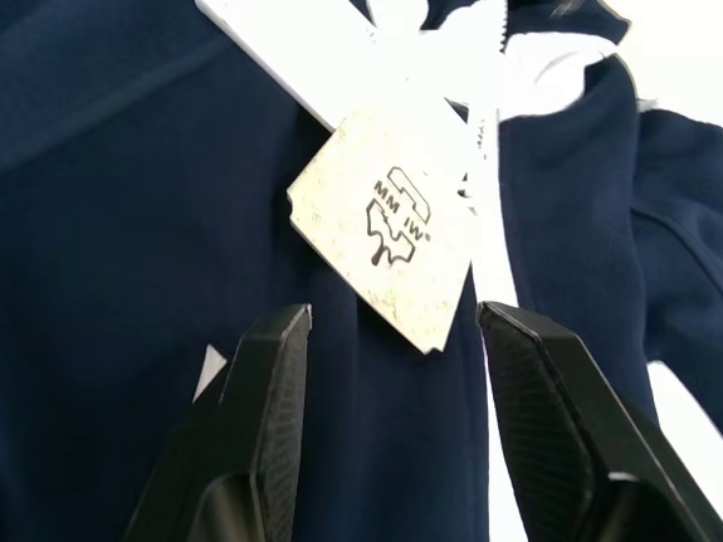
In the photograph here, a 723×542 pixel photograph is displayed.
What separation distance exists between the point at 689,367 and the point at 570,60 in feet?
0.45

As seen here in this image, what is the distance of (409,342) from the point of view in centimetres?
13.6

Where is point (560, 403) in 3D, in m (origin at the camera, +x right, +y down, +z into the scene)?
(0.027, 0.018, 0.067)

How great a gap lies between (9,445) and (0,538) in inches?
0.55

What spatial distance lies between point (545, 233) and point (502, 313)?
0.10 m

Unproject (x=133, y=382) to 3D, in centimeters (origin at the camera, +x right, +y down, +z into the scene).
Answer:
(-4.2, 2.1, 9.1)

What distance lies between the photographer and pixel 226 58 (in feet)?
0.43

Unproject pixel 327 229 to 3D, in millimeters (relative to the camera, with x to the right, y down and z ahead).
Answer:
(-8, -10, 124)

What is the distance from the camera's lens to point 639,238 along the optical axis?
0.654 ft

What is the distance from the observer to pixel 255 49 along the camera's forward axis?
138 millimetres

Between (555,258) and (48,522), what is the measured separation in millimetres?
158

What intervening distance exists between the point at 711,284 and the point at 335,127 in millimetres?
166

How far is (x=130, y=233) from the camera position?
10.2 centimetres

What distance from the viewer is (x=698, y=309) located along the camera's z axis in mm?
192

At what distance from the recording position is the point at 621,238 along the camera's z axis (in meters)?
0.19

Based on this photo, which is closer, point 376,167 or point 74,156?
point 74,156

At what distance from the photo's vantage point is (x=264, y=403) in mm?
67

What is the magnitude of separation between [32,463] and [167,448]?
3.6 cm

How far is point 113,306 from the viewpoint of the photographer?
0.09 m

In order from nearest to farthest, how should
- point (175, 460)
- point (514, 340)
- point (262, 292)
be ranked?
point (175, 460) < point (514, 340) < point (262, 292)

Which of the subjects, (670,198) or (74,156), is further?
(670,198)

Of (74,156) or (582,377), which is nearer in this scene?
(582,377)

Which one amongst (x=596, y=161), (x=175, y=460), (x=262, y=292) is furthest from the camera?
(x=596, y=161)
